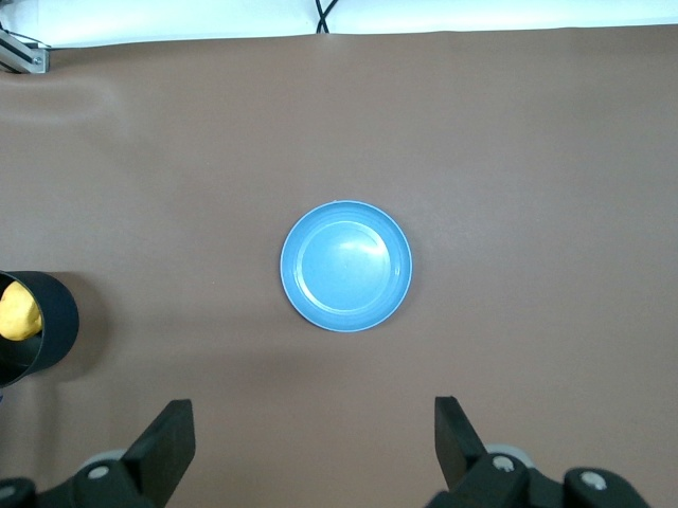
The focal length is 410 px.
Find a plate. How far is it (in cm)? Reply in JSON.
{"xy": [346, 256], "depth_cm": 63.3}
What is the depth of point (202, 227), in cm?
64.7
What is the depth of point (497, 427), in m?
0.629
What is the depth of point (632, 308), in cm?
62.7
